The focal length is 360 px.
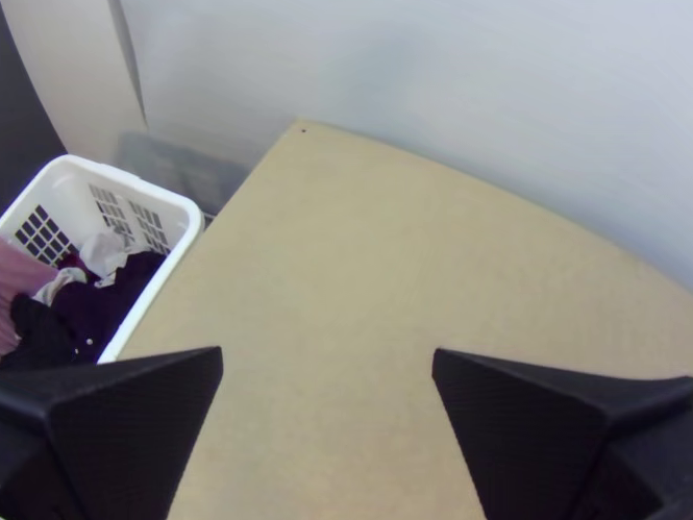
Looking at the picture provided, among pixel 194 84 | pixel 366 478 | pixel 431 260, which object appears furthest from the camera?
pixel 194 84

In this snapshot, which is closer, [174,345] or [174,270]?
[174,345]

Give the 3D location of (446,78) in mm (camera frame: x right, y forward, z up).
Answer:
(134, 419, 238)

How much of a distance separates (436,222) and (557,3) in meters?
0.326

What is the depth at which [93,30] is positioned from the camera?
499 mm

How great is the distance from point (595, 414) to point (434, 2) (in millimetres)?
448

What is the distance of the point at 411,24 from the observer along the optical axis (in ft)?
1.224

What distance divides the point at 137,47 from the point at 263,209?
464 mm

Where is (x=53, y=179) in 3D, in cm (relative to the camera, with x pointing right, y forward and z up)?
(-54.3, 49.5, 15.5)

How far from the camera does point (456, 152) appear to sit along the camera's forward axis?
50.8cm

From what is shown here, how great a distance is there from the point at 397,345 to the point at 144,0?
2.205ft

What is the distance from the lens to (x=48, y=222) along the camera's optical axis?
51.0cm

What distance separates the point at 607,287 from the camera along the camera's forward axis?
1.389 ft

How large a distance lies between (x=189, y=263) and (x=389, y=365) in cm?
25.4

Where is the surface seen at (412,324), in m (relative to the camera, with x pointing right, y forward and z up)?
(0.070, 0.375, -0.068)

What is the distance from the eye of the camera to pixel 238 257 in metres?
0.403

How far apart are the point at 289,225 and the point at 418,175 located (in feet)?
0.656

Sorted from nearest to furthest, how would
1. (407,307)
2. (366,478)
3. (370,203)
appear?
(366,478), (407,307), (370,203)

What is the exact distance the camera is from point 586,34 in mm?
289

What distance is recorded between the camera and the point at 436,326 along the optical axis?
37.6 cm

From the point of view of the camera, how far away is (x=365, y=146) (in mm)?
522

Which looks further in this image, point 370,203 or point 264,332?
point 370,203
